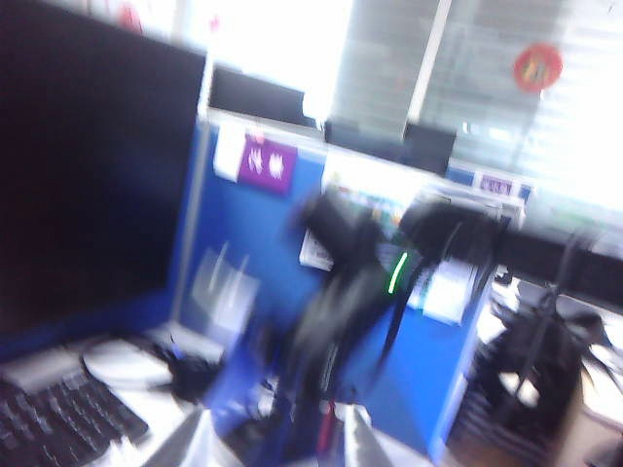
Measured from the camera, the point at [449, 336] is 0.719 m away.
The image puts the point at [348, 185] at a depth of 0.767 m.
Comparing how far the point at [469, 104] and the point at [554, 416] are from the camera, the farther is the point at [469, 104].
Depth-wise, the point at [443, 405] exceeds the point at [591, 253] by 0.400 m.
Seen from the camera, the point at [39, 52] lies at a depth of 0.419 m.
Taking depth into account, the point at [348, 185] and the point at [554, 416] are 1.488 m apart.
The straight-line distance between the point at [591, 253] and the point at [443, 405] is 0.482 m.
